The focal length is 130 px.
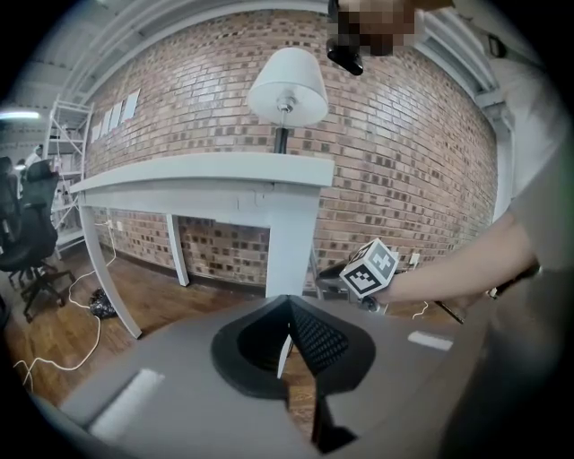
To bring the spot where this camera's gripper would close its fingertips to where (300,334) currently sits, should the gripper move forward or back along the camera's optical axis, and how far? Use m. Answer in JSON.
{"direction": "back", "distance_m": 0.025}

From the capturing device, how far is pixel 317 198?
0.14 metres

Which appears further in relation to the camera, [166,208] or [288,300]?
[166,208]

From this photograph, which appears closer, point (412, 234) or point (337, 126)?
point (337, 126)

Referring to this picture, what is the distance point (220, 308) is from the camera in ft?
2.41

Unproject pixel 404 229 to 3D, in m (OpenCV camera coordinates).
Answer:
(0.823, -0.003, 0.768)

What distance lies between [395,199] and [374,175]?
0.23 meters

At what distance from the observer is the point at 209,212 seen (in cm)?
15.2

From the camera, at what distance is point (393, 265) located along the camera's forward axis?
0.20 metres

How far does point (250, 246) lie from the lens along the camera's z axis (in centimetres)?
81.4

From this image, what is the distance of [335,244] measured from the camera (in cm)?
80.2

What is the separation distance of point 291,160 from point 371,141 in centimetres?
85.1

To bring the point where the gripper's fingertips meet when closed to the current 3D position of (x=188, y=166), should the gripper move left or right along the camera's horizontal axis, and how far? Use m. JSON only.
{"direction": "left", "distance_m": 0.104}

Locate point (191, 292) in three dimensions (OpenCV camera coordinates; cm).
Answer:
(-68.0, 45.6, 80.6)

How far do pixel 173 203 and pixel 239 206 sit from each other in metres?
0.10

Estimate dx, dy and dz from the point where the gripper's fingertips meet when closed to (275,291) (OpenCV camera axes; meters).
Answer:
(-0.022, 0.033, 0.067)

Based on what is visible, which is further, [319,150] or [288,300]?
[319,150]

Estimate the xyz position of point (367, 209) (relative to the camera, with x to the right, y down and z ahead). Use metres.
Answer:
(0.490, -0.122, 0.740)

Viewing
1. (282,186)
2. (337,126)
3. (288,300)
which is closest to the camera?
(288,300)

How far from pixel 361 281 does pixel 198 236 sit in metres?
0.92

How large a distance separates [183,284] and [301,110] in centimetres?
122.9

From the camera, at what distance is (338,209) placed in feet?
2.44

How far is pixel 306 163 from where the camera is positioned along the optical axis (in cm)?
10.7

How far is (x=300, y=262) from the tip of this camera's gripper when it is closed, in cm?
5.4

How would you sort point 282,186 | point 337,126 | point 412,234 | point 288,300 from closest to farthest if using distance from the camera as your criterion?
point 288,300, point 282,186, point 337,126, point 412,234

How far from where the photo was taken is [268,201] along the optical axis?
144 mm
